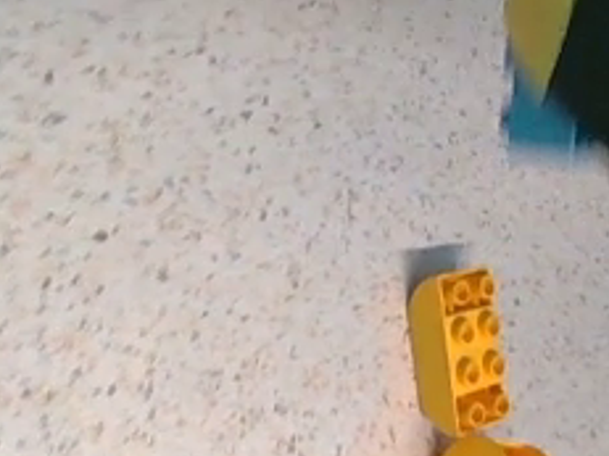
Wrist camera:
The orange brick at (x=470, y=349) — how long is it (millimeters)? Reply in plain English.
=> In the real world, the longest dimension of the orange brick at (x=470, y=349) is about 62 millimeters.
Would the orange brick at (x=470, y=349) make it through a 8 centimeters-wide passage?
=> yes
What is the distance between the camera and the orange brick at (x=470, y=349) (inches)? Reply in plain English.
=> The orange brick at (x=470, y=349) is at a depth of 15.9 inches.
